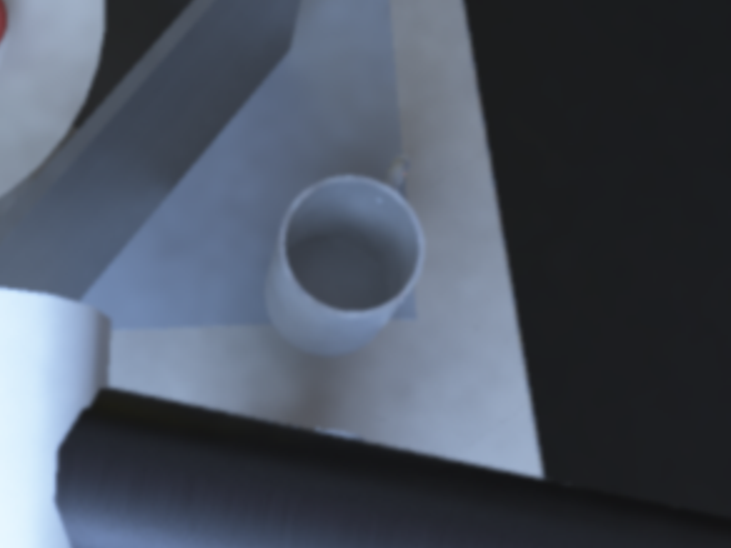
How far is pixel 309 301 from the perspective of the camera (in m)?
0.685

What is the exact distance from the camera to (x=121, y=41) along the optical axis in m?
0.823

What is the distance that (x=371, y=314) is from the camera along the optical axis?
0.688 m

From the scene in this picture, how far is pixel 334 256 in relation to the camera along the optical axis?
0.807 metres
